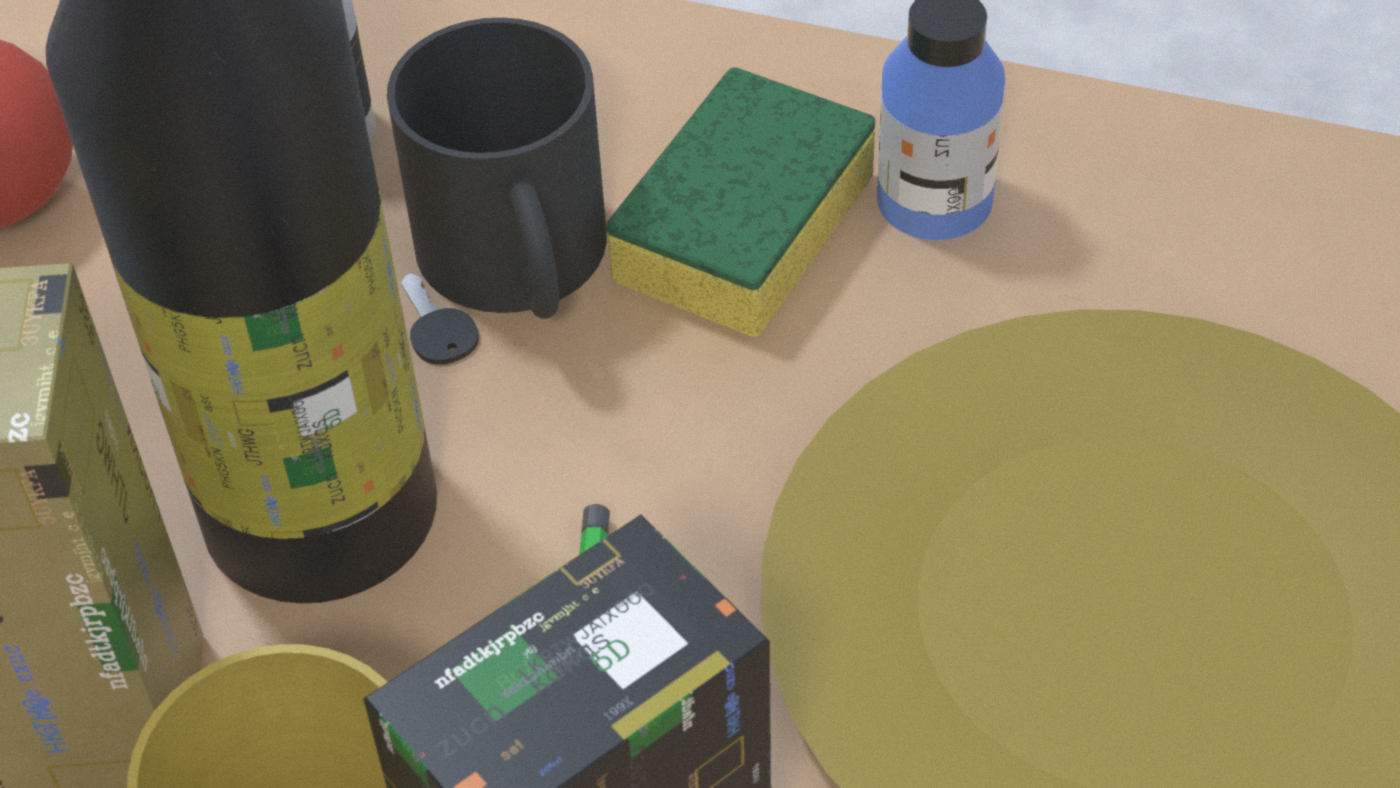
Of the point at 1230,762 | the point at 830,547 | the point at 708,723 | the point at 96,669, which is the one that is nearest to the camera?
the point at 708,723

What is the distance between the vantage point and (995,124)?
2.933 feet

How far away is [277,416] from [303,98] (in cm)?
12.8

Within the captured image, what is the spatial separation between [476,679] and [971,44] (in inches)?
14.42

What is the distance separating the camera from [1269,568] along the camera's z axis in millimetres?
815

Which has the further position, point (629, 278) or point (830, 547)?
point (629, 278)

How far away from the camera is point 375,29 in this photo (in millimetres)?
1022

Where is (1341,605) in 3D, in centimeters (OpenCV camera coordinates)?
(22.6, 7.5, 80.4)

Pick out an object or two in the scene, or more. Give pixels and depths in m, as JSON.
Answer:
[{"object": "bottle", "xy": [940, 122], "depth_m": 0.878}, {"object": "key", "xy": [439, 328], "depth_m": 0.901}]

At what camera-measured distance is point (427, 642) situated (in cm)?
81.0

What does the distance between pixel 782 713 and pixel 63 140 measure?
1.257ft

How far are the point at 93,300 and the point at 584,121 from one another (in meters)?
0.22

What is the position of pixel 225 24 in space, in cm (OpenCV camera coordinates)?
(-13.3, -10.3, 63.6)

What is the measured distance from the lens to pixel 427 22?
40.30 inches

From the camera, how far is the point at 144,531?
733 millimetres

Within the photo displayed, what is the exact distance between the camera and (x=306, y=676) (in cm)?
71.2

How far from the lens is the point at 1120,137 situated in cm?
96.4

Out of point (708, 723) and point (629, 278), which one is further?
point (629, 278)
